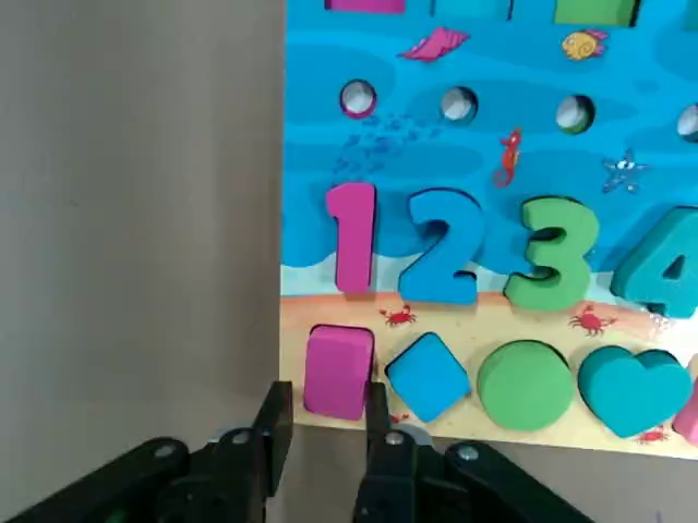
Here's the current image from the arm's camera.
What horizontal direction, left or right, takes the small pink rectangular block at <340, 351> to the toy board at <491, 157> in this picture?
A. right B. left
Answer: A. right
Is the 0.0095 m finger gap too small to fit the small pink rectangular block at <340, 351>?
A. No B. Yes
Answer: B. Yes
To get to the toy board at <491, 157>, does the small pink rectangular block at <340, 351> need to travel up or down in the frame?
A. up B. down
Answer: A. up
